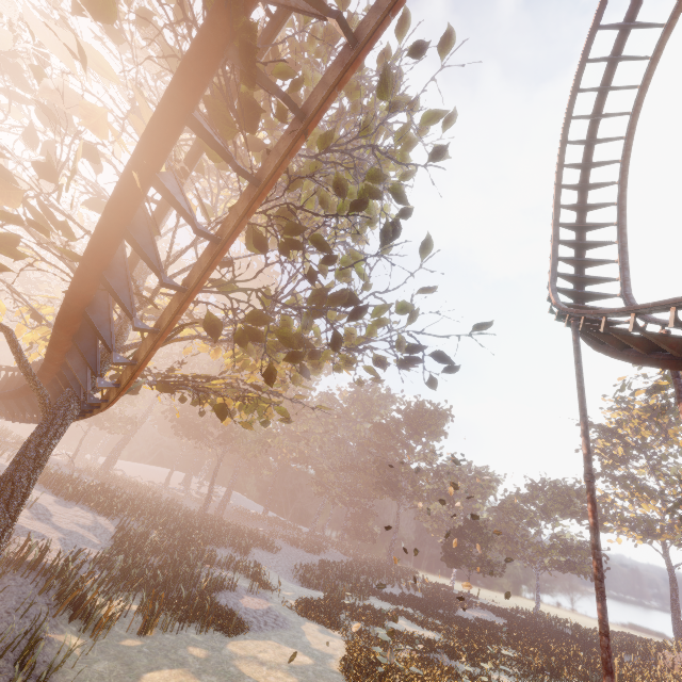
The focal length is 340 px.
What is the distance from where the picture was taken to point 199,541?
2995 cm

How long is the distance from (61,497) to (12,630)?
18.5 meters

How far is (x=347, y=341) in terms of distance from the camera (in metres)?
9.91

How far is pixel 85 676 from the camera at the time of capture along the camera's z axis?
9.87m

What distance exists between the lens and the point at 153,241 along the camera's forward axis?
5.08m

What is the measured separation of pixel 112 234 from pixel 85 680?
12.8 metres

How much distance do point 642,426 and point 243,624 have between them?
6011 cm

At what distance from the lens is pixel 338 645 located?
17.6 m

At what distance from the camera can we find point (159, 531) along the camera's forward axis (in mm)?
28531

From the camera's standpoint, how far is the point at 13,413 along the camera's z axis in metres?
13.9

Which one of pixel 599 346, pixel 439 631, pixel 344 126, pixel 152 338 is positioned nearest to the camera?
pixel 152 338

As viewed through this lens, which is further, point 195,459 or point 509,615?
point 195,459

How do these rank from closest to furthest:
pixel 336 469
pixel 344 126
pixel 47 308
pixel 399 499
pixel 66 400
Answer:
1. pixel 66 400
2. pixel 344 126
3. pixel 47 308
4. pixel 399 499
5. pixel 336 469

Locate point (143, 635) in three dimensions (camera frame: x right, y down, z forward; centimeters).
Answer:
(-766, 1142, 1321)

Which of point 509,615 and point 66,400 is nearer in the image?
point 66,400

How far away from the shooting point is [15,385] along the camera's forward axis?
13344 millimetres

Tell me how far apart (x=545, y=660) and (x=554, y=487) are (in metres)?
36.0

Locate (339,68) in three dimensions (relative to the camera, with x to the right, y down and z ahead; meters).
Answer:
(-0.02, -3.06, 3.84)

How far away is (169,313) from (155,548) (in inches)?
1063

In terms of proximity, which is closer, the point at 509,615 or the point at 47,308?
the point at 47,308

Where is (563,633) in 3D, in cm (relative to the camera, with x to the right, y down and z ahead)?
(2242, 2951, 3441)

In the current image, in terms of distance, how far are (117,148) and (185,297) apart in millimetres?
9080

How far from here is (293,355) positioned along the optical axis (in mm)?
6949
